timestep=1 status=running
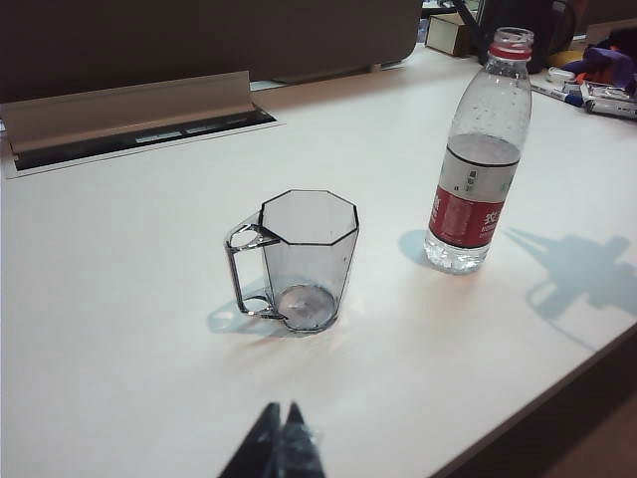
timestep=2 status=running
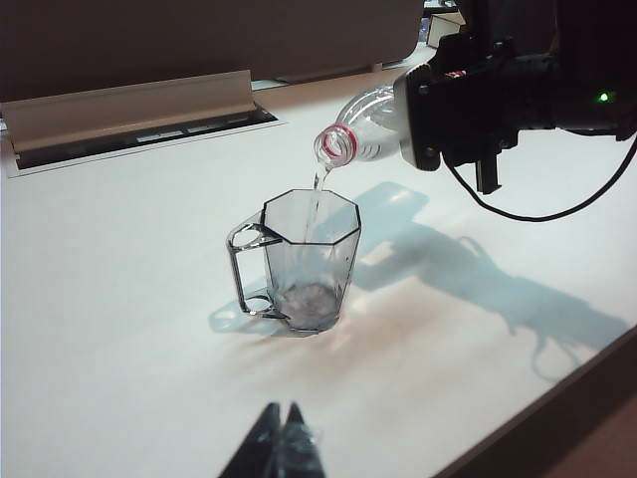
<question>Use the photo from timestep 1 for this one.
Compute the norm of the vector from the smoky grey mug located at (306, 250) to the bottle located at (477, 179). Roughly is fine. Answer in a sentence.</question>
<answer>I get 17cm.</answer>
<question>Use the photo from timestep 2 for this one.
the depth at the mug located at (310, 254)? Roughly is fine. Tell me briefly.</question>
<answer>33cm, roughly.</answer>
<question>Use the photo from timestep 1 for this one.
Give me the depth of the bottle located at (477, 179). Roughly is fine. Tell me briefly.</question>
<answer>Roughly 40cm from the viewpoint.</answer>
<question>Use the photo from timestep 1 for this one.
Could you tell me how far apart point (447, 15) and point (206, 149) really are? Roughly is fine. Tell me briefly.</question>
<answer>Roughly 81cm.</answer>
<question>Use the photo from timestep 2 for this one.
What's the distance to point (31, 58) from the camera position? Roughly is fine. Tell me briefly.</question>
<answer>Depth: 60cm.</answer>
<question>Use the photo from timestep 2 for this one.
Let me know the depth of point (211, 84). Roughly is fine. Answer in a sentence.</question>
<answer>The camera is 74cm from point (211, 84).</answer>
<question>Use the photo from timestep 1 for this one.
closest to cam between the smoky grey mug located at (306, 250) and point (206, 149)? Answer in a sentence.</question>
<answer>The smoky grey mug located at (306, 250) is closest.</answer>
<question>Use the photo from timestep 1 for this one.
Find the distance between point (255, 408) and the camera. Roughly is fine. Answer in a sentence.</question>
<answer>Its depth is about 33cm.</answer>
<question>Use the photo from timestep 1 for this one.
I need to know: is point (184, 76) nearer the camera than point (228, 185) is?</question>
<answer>no</answer>
